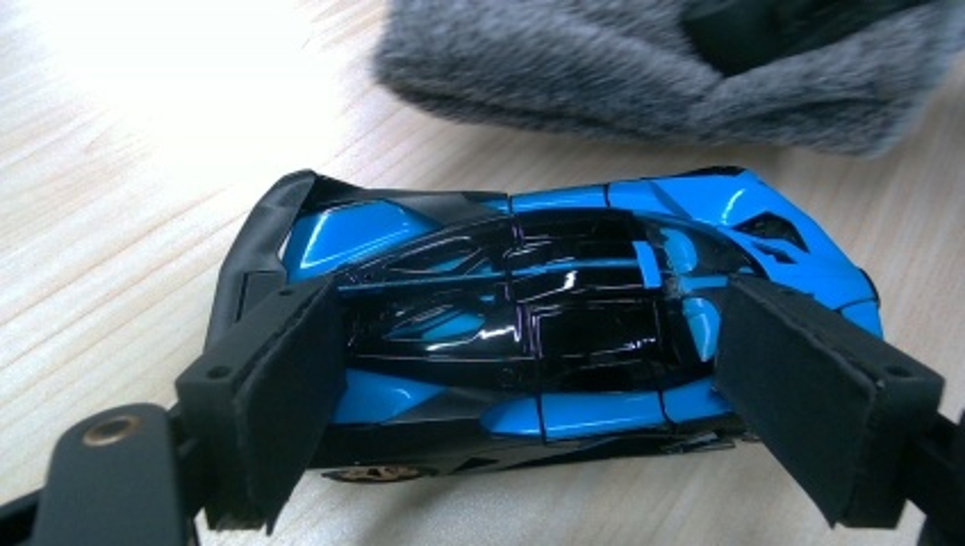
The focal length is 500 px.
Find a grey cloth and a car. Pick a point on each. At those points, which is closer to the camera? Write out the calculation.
Grey cloth: at (583, 67), depth ~ 12.1 cm
Car: at (531, 301), depth ~ 9.2 cm
Comparison: 9.2 < 12.1
Closer: car
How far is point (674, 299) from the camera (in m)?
0.09
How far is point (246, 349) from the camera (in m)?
0.07
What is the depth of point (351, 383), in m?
0.09
